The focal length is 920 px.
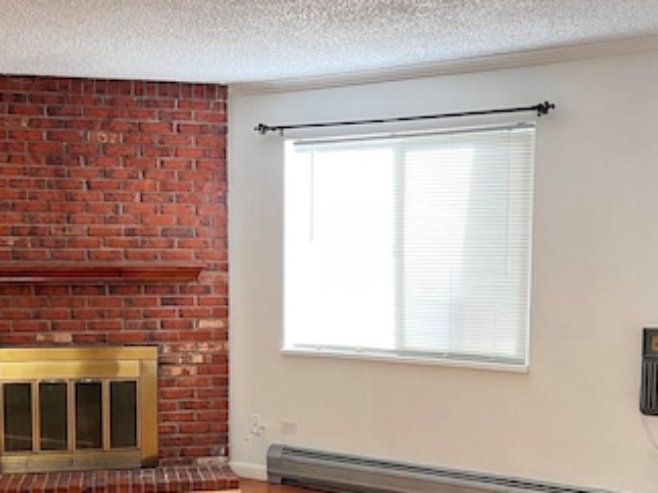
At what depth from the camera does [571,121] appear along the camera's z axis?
4501 mm

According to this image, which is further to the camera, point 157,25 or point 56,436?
point 56,436

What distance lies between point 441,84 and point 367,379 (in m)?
1.63

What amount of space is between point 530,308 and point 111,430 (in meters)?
2.48

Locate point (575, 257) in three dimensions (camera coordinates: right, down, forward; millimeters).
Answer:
(1186, 57, 4469)

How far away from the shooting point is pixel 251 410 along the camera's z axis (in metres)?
5.45

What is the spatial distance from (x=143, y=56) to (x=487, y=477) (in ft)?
8.96

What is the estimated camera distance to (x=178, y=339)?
5434mm

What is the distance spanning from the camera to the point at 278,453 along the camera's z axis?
17.2 feet

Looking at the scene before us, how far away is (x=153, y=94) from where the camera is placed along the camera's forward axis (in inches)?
212

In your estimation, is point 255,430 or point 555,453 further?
point 255,430

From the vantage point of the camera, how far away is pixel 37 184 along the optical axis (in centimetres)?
526

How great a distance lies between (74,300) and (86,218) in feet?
1.55

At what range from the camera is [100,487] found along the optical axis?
16.1 feet

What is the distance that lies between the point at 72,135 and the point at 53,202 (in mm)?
393

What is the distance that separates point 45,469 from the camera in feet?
17.0

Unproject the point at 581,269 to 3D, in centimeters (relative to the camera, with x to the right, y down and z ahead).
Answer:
(121, 12, 445)

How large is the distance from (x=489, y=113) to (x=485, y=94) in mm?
100

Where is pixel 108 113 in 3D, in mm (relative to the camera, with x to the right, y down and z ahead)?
(-1248, -749, 5336)

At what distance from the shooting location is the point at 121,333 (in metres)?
5.36
